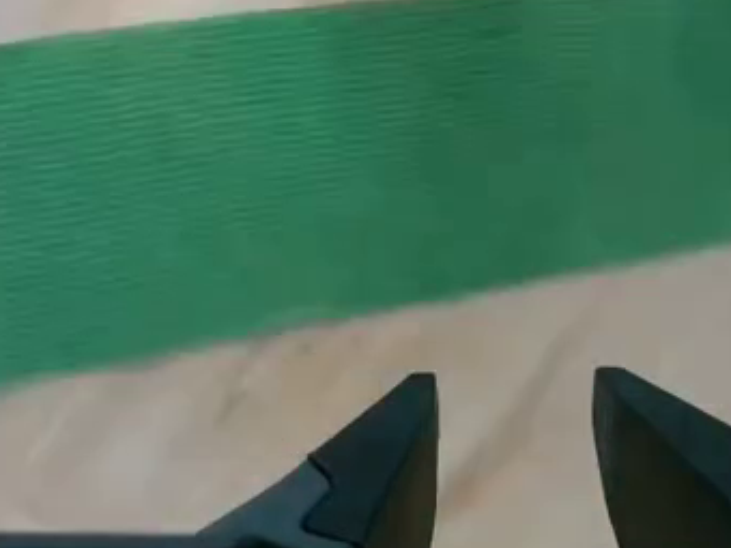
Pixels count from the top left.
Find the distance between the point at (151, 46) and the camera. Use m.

~0.225 m

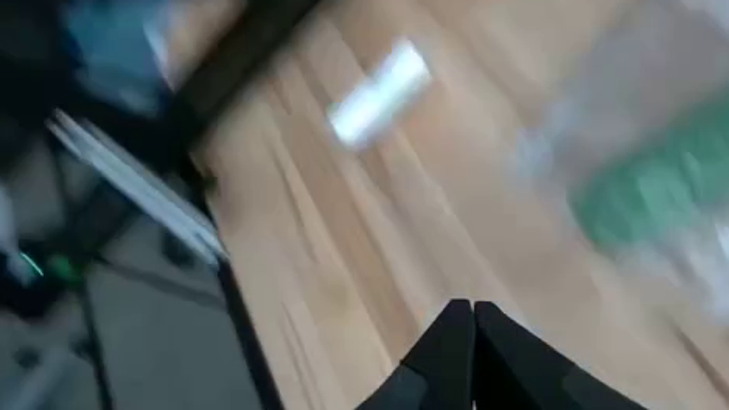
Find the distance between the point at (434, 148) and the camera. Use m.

~0.338 m

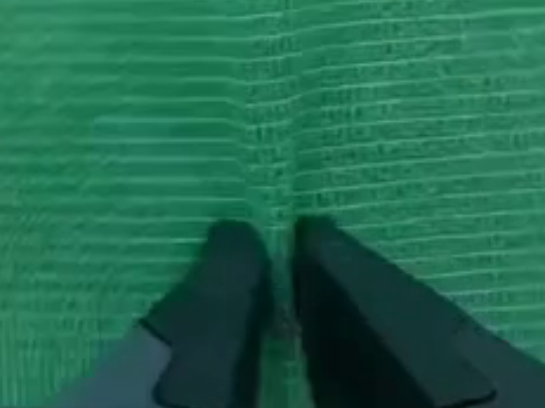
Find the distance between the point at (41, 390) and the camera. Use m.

~0.109 m

